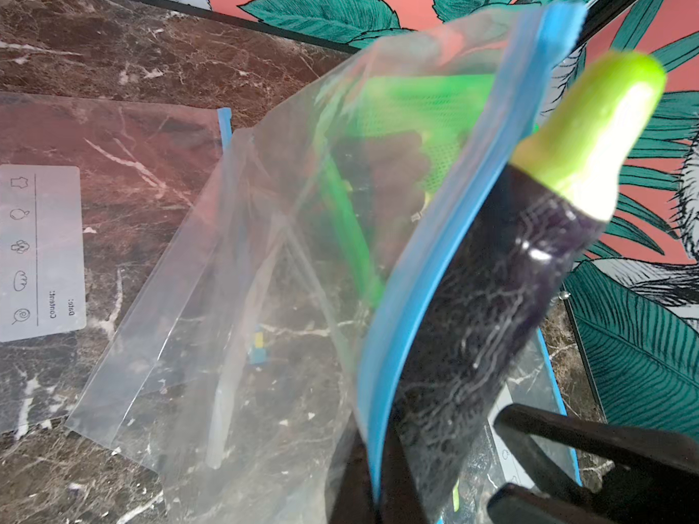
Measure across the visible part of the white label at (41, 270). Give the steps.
Actual size ≈ 13.8 cm
Edges: (41, 166), (41, 335)
Size in pixels = 335 - 166 = 169 px
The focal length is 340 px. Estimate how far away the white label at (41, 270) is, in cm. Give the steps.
Depth = focal length × actual size / size in pixels = 340 × 13.8 / 169 = 27.8 cm
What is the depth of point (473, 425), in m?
0.091
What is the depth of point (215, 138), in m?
0.384
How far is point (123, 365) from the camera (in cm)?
29.0
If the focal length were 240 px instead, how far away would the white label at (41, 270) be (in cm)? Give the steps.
Depth = focal length × actual size / size in pixels = 240 × 13.8 / 169 = 19.6 cm
